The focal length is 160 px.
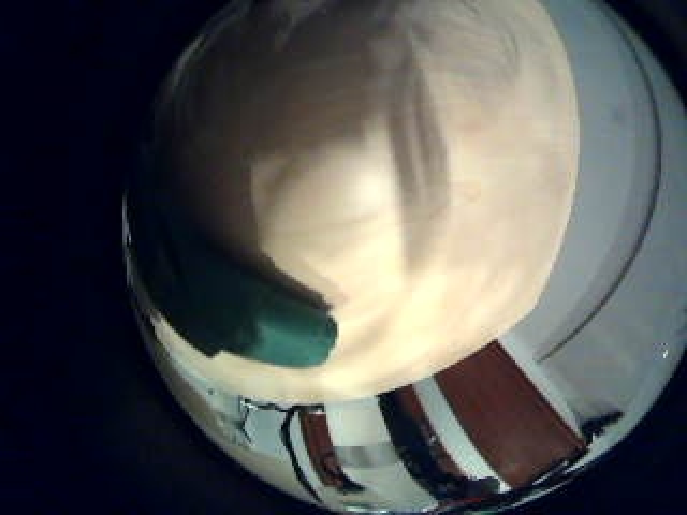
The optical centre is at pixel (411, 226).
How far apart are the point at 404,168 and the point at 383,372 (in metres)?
0.183

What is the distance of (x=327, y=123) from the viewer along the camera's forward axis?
0.041 meters

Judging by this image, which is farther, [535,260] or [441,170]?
[535,260]

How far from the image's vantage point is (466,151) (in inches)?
2.43

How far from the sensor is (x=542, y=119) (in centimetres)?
6.8

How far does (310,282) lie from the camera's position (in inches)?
2.40

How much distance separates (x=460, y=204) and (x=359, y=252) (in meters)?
0.049

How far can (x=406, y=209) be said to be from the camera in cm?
6.4

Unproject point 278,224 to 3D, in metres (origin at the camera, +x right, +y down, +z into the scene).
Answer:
(-0.048, -0.001, 0.047)

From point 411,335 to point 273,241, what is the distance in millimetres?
108

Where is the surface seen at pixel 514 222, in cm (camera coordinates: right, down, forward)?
(6.5, -0.3, 9.2)

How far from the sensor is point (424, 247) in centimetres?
7.5

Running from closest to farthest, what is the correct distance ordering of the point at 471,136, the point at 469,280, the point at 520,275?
the point at 471,136 → the point at 469,280 → the point at 520,275

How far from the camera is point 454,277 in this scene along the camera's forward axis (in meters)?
0.092

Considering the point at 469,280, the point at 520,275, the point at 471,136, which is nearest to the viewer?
the point at 471,136

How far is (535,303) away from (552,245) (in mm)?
139

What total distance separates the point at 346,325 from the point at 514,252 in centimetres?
12.3

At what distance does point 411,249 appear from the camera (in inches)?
2.86

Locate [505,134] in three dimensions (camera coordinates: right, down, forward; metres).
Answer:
(0.045, -0.045, 0.064)

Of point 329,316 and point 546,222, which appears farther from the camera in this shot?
point 546,222

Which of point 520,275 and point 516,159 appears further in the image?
point 520,275

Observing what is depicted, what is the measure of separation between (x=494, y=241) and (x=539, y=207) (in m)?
0.049

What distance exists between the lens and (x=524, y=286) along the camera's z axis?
14.9cm
